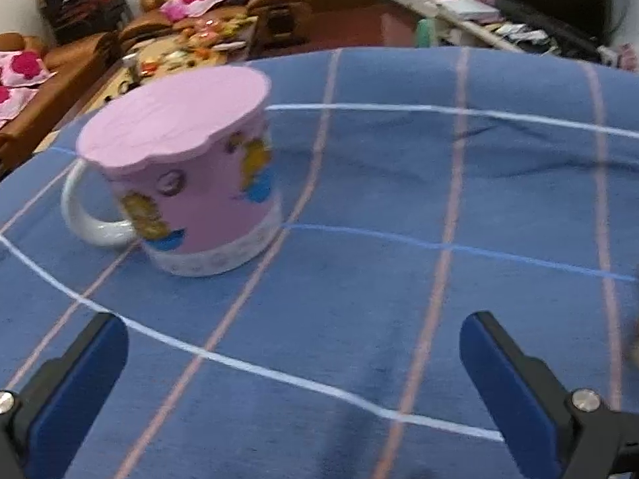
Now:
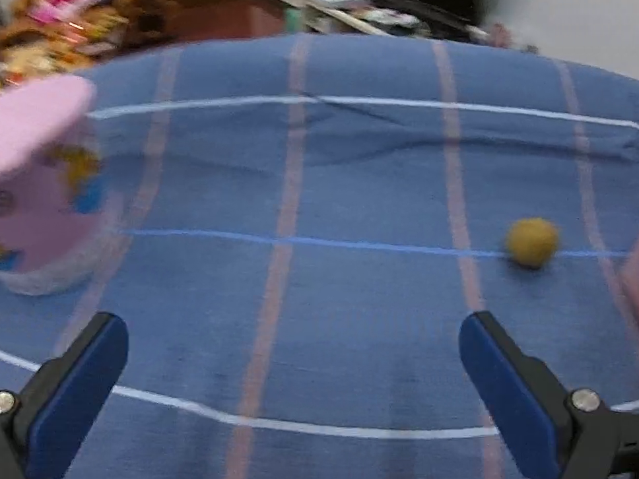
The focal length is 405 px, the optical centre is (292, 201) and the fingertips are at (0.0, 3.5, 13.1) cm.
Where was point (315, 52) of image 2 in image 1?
[476, 66]
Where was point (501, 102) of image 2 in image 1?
out of view
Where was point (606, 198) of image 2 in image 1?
out of view
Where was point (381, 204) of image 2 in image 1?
[535, 220]
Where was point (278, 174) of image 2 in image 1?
[439, 182]
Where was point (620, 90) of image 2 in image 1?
out of view
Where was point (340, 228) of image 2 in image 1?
[497, 240]
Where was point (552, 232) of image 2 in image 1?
out of view
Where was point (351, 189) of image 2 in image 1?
[507, 202]
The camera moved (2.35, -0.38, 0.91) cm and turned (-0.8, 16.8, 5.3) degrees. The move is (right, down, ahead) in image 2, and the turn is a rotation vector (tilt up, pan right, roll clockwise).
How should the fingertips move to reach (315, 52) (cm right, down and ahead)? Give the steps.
Same point in image 1: (476, 66)
Lens distortion: too large to triangulate
Depth by eye ≈ 24.1 cm
Right of the camera ≈ 1.4 cm
Down from the camera ≈ -9.3 cm
Offset = (right, down, depth) - fingertips = (1.4, -9.3, 24.1) - (0.0, 3.5, 13.1) = (1.4, -12.8, 11.0) cm
Would the fingertips close on that exact spot? no
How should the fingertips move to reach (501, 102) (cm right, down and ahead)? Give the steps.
Same point in image 1: out of view, so can't triangulate
Depth by eye ≈ 21.6 cm
Right of the camera ≈ 12.6 cm
Down from the camera ≈ -6.0 cm
Offset = (right, down, depth) - fingertips = (12.6, -6.0, 21.6) - (0.0, 3.5, 13.1) = (12.6, -9.5, 8.5) cm
Would the fingertips close on that exact spot? no
